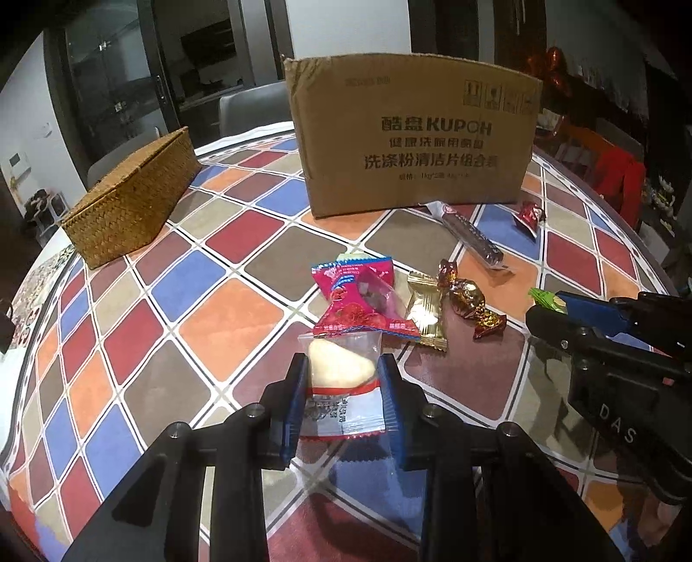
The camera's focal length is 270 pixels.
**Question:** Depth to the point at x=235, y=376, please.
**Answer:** The scene depth at the point at x=235, y=376 is 15.4 cm.

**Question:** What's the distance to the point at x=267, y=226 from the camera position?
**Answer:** Along the camera's viewing axis, the point at x=267, y=226 is 25.2 cm out.

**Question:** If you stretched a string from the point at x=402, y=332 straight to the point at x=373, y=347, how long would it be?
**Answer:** The distance separating the point at x=402, y=332 and the point at x=373, y=347 is roughly 2.0 cm.

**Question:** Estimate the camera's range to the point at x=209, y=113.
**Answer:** Relative to the camera, the point at x=209, y=113 sits at a depth of 241.9 cm.

